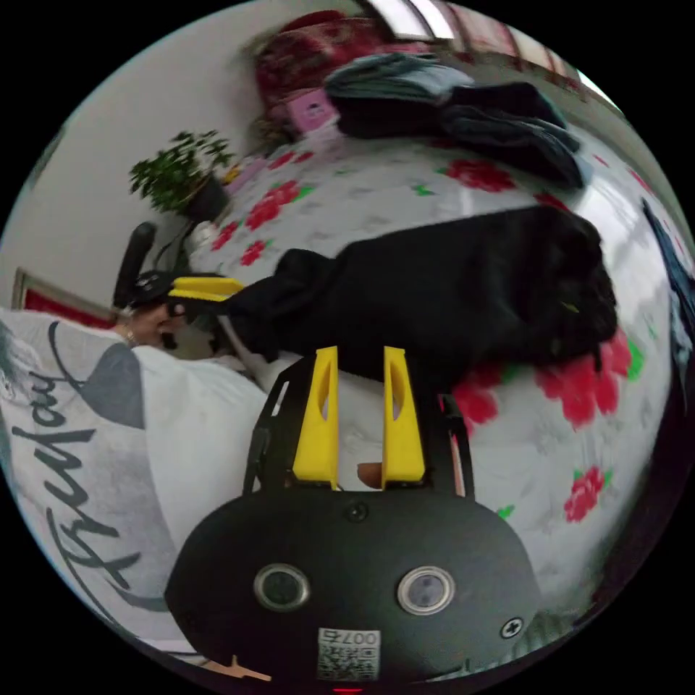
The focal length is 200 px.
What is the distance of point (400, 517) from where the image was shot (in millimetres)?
42

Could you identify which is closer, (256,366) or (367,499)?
(367,499)

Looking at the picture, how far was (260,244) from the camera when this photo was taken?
420 mm

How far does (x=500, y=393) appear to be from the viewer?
0.607ft

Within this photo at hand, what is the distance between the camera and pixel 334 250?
0.323 m

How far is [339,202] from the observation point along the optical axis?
357mm

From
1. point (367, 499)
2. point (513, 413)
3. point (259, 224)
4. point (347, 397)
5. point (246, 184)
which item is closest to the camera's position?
point (367, 499)

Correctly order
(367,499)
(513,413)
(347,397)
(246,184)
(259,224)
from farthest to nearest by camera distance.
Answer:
(246,184), (259,224), (347,397), (513,413), (367,499)

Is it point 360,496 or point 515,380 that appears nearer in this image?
point 360,496

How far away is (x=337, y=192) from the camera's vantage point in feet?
1.215

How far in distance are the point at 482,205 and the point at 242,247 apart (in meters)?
0.543

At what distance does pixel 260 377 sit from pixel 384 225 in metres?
0.329

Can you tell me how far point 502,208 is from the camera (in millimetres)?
224

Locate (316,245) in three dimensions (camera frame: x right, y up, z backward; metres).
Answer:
(-0.058, 0.203, -0.342)

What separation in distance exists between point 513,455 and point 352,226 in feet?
1.361

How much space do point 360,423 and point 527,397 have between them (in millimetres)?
199

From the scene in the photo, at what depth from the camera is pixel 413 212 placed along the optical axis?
28.5 centimetres

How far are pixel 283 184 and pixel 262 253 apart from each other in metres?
0.307

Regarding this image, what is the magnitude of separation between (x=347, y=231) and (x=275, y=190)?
15.89 inches

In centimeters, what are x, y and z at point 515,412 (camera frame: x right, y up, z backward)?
(18.3, -6.1, -17.3)

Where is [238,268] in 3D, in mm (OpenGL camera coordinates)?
(-264, 211, -427)

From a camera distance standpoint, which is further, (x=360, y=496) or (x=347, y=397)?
(x=347, y=397)

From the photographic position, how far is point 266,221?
0.445 m
